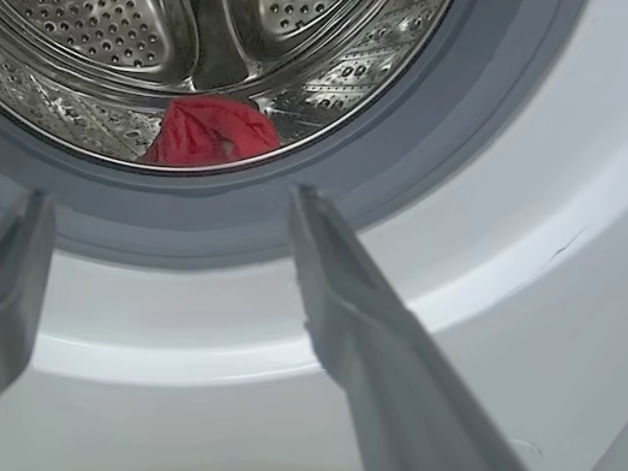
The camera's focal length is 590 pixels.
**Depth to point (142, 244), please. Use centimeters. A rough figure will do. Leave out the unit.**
32

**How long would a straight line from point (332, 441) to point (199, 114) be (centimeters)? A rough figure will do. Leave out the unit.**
26

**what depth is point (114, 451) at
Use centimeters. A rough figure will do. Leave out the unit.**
41

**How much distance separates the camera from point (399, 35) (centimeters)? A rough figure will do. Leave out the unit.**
58

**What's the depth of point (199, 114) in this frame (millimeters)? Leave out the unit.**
468

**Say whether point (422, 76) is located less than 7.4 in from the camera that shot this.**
Nope.

